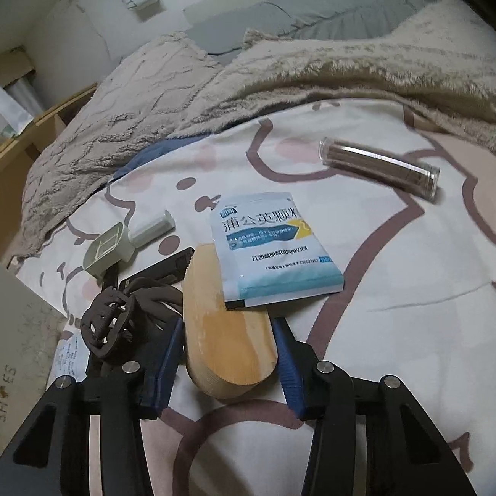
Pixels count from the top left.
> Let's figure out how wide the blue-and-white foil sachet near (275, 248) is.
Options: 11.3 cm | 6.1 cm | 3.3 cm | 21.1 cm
6.1 cm
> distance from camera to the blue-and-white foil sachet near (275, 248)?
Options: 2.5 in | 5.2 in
5.2 in
